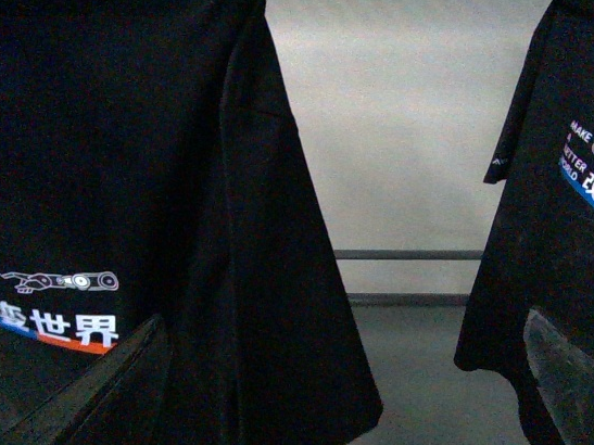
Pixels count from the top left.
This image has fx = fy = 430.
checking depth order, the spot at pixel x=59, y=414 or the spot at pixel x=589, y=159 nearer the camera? The spot at pixel x=59, y=414
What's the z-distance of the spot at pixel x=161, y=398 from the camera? 0.096 m
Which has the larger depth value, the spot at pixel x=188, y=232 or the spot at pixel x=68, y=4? The spot at pixel x=188, y=232
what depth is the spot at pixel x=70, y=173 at 0.250 m
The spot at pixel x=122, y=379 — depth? 0.079 m
